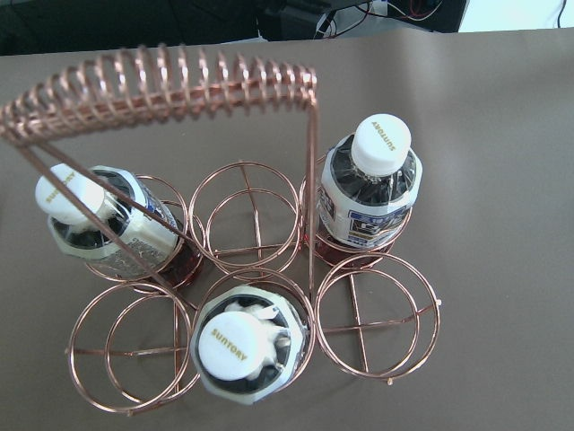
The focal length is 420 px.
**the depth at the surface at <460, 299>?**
40.5 cm

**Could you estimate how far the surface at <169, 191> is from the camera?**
45.5 cm

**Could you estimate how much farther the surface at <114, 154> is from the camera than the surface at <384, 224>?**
20.3 cm

